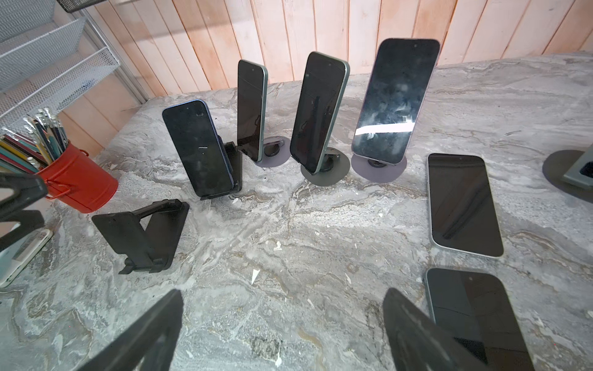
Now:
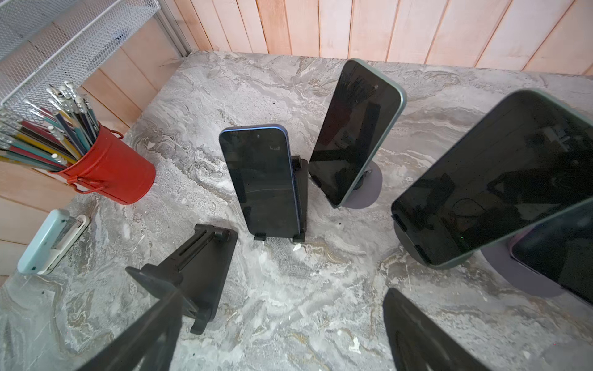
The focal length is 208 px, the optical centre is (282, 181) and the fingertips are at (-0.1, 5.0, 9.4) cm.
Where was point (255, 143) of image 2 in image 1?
[187, 115]
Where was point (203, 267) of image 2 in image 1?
[161, 231]
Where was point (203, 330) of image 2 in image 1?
[160, 270]
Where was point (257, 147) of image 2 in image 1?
[189, 119]
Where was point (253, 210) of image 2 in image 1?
[196, 173]
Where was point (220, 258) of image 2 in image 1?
[174, 224]
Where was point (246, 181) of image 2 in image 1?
[185, 148]
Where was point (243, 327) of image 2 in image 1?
[194, 263]
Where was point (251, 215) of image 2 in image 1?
[195, 177]
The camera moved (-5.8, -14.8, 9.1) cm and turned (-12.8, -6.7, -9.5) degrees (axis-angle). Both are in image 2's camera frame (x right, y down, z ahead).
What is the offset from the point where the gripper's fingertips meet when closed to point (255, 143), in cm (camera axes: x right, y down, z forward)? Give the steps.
Same point in image 1: (187, 115)
Lens distortion: small
With the camera's turn undone = (187, 115) rotated by (12.8, 6.7, 9.5) degrees = (223, 49)
Disparity in y = 49 - 143 = -94 px
Pixels from centre = 49 - 181 = -132 px
Depth = (focal length * move down - pixels from centre * move ahead) / disparity = (208 * (-14.8) - (-132) * 9.1) / (-94) = (-3078.4 - (-1201.2)) / (-94) = -1877.2 / (-94) = 20.0 cm
Right of the camera: about -2.5 cm
Down from the camera: about -3.4 cm
Offset = (right, down, depth) - fingertips = (-2.5, -3.4, 20.0) - (-0.1, 5.0, 9.4) = (-2.4, -8.4, 10.6) cm
Between the fingers? no
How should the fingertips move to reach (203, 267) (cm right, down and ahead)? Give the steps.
Same point in image 1: (161, 231)
Lens distortion: small
With the camera's turn undone = (161, 231) rotated by (12.8, 6.7, 9.5) degrees = (191, 165)
Disparity in y = 165 - 267 = -102 px
Pixels from centre = 165 - 181 = -16 px
Depth = (focal length * move down - pixels from centre * move ahead) / disparity = (208 * (-14.8) - (-16) * 9.1) / (-102) = (-3078.4 - (-145.6)) / (-102) = -2932.8 / (-102) = 28.8 cm
Right of the camera: about -10.8 cm
Down from the camera: about 11.1 cm
Offset = (right, down, depth) - fingertips = (-10.8, 11.1, 28.8) - (-0.1, 5.0, 9.4) = (-10.7, 6.1, 19.4) cm
Between the fingers? no
